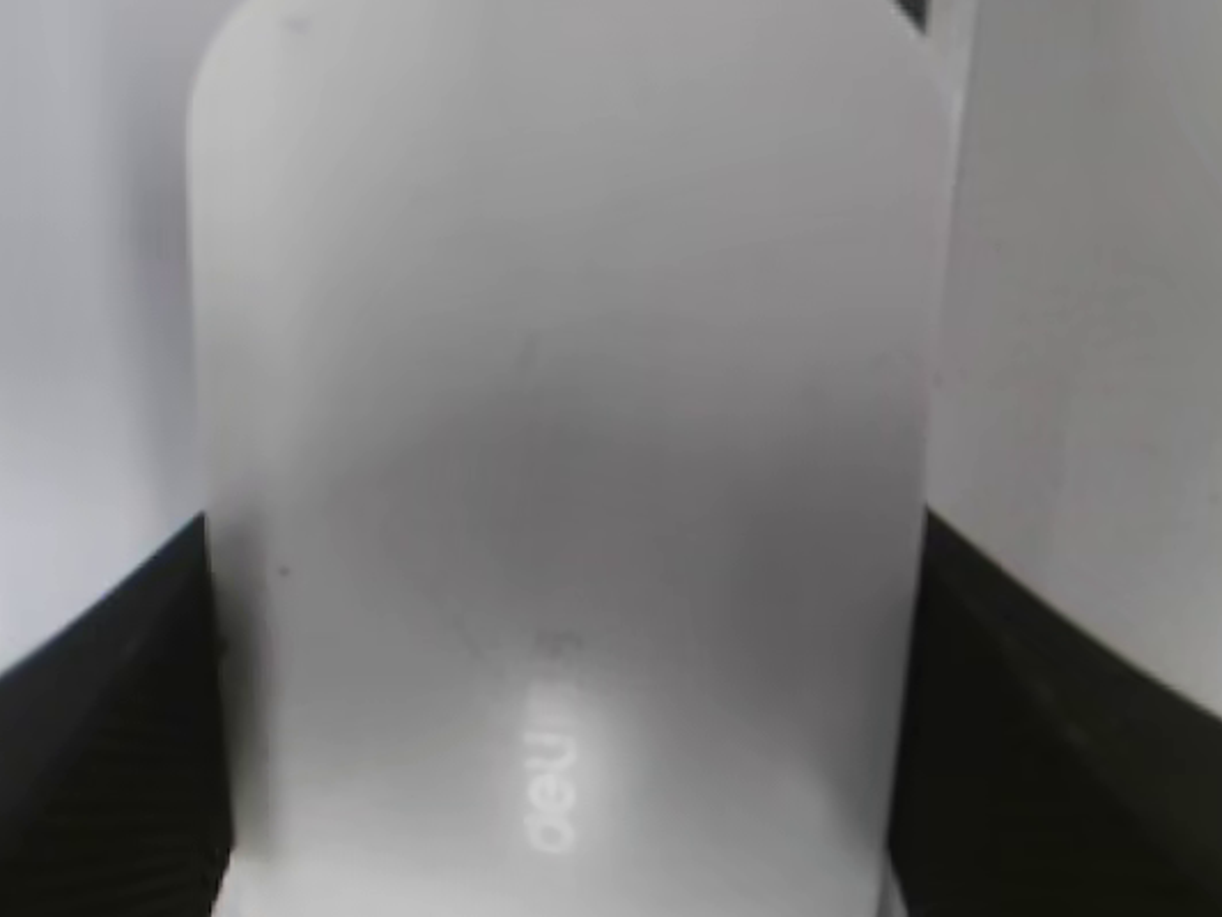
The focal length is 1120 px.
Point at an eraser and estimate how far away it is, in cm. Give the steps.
Location: (561, 440)
Edge pixels: (207, 435), (924, 435)
Size in pixels = 924 - 207 = 717 px
True size ≈ 6.0 cm
Depth = focal length × true size / size in pixels = 1120 × 6.0 / 717 = 9.4 cm
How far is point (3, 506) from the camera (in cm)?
13.8
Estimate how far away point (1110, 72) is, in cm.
12.2
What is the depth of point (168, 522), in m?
0.14
